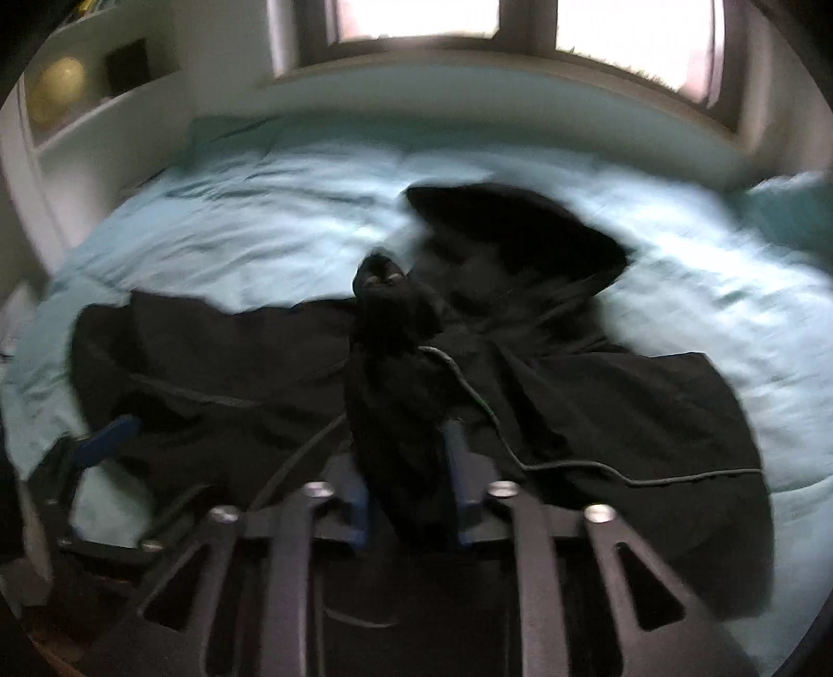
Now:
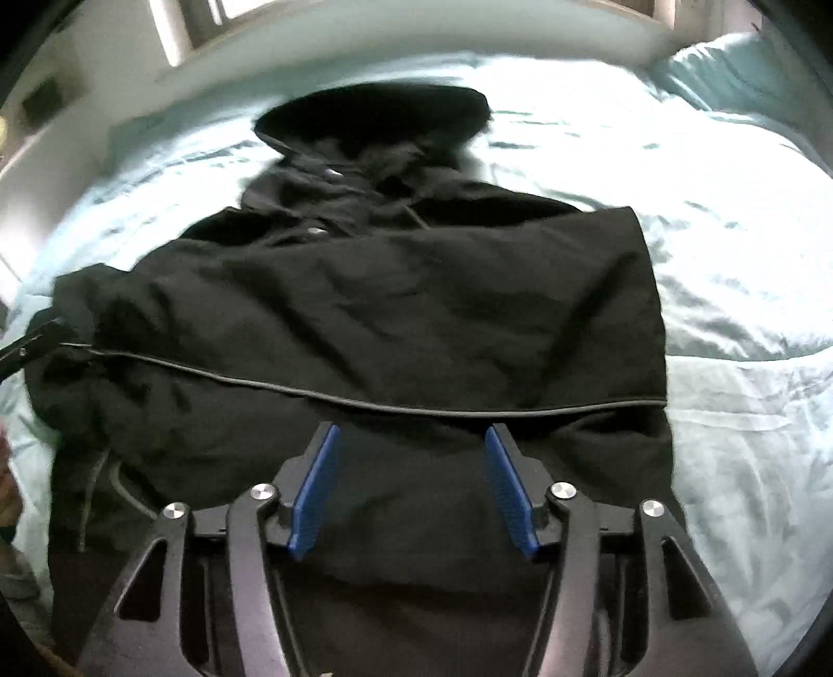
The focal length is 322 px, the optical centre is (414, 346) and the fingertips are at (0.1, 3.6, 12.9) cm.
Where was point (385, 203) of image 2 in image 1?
[554, 342]
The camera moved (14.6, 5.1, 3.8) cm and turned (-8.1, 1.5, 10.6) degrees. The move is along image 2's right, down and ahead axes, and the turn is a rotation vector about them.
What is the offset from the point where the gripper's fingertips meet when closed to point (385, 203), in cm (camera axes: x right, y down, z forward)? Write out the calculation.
Same point in image 1: (554, 342)
Lens distortion: too large to triangulate
Depth by eye ≈ 24.9 cm
Right of the camera ≈ -2.4 cm
Down from the camera ≈ -11.9 cm
From the fingertips = (right, down, depth) - fingertips = (-2.4, -11.9, 24.9) - (0.1, 3.6, 12.9) = (-2.5, -15.5, 12.0) cm
Is that point where the fingertips would close? no
